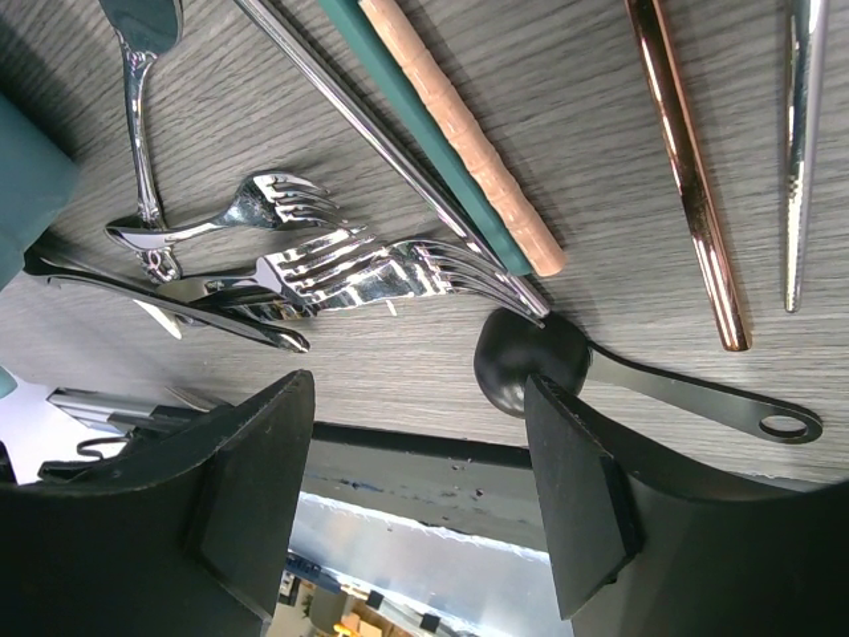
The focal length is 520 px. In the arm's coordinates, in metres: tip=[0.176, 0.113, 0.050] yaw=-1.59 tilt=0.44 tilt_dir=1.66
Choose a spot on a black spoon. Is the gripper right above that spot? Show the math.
Black spoon: at (514, 351)
Where the gripper would land: (464, 295)
Offset right in the picture ≈ 0.021 m
Offset up in the picture ≈ -0.006 m
Picture right, in the arm's axes = (cos(yaw), sin(yaw)) = (cos(-1.59), sin(-1.59)) = (-0.019, -1.000)
Picture up, in the arm's axes = (-sin(yaw), cos(yaw)) = (1.000, -0.019)
Move = offset right × picture right + offset up × picture up = 0.021 × (-0.019, -1.000) + (-0.006) × (1.000, -0.019) = (-0.006, -0.021) m
New position = tip + move = (0.176, 0.113) + (-0.006, -0.021) = (0.170, 0.092) m
Distance to move = √((-0.006)² + (-0.021)²) = 0.022 m
Lined up (within 0.02 m)? 0.022 ≥ 0.02, so no
